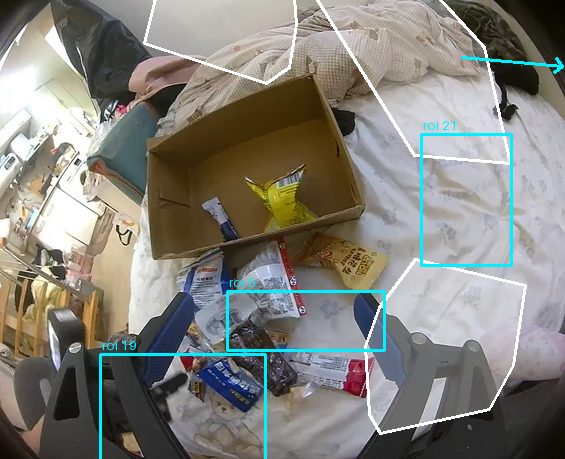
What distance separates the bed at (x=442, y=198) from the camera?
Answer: 21.8 centimetres
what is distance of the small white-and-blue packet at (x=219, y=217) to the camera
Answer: 33.7 centimetres
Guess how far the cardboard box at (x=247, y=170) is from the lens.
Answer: 34.3 centimetres
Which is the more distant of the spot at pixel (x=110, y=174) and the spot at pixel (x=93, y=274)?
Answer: the spot at pixel (x=93, y=274)
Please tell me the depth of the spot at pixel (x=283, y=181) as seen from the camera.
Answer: 26.2 centimetres
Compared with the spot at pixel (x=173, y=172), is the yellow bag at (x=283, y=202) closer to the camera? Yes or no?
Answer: yes
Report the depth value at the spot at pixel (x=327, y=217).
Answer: 20.4 centimetres
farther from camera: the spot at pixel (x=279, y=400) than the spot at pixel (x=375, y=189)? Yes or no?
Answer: no
